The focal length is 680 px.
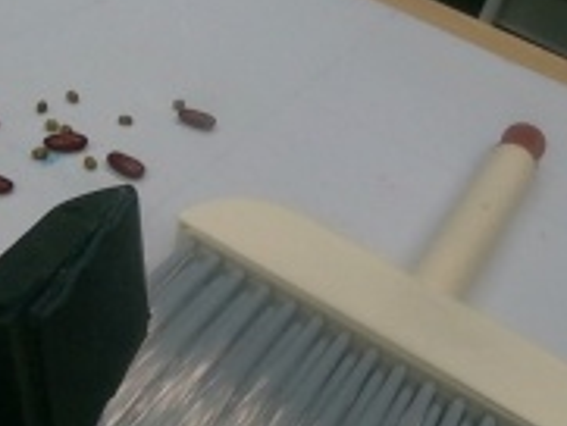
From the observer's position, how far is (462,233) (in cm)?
27.0

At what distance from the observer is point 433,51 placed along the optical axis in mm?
411

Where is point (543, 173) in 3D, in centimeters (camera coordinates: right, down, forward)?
(13.2, -2.0, 33.5)

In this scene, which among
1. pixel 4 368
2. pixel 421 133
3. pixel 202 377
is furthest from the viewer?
pixel 421 133

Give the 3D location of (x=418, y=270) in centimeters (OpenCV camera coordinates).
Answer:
(5.1, 2.2, 25.5)

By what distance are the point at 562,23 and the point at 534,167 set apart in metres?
1.477

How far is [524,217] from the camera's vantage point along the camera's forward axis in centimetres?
30.3

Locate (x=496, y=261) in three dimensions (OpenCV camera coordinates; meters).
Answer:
(0.088, 0.020, 0.274)

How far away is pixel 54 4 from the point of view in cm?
35.0

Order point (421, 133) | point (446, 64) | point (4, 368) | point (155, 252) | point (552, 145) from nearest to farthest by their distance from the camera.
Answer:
point (4, 368), point (155, 252), point (421, 133), point (552, 145), point (446, 64)

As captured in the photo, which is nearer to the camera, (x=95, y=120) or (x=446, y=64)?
(x=95, y=120)

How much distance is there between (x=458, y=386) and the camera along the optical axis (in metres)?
0.194

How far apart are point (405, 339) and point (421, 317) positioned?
1.2 cm

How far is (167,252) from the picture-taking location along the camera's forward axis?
239 millimetres

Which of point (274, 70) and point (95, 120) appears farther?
point (274, 70)

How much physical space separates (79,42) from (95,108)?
0.054 meters

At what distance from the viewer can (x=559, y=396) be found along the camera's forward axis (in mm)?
197

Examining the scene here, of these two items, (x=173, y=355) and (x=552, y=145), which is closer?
(x=173, y=355)

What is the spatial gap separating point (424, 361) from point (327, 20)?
0.267m

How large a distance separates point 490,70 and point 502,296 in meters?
0.196

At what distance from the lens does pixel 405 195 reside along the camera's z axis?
0.295 metres

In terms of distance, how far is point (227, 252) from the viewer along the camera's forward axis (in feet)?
0.718

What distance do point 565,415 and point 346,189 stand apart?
0.430 ft
